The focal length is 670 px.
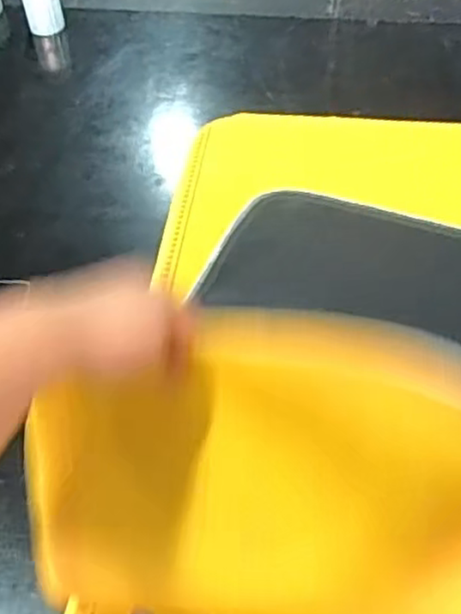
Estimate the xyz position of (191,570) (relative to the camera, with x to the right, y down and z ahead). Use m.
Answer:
(-0.030, 0.200, 0.495)

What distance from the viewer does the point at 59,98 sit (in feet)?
3.352

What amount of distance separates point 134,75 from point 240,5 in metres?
0.259

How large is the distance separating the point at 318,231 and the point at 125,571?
0.467 meters

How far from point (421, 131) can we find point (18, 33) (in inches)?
28.56

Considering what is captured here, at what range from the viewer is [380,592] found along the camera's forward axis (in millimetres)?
465

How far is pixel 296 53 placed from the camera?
1.079m

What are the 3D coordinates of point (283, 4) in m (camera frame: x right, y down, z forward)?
(0.089, -0.515, 1.176)

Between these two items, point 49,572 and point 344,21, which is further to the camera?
point 344,21

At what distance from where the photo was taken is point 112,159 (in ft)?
2.966

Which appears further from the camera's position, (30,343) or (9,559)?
(9,559)

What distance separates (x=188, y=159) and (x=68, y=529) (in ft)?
1.781

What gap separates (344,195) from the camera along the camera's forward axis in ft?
2.705

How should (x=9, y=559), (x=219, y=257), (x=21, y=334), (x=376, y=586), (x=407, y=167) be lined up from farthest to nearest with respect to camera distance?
(x=407, y=167)
(x=219, y=257)
(x=9, y=559)
(x=376, y=586)
(x=21, y=334)

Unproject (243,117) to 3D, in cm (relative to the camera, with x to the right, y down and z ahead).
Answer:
(1.7, -26.1, 93.6)

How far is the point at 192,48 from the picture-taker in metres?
1.103

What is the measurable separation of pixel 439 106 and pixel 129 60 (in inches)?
19.08

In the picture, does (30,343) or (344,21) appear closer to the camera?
(30,343)

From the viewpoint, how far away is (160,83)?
3.396 feet

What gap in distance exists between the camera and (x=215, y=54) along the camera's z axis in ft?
3.580

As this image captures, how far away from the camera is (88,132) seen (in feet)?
3.109

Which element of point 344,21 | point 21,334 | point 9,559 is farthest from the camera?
point 344,21

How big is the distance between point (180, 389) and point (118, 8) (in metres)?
0.931
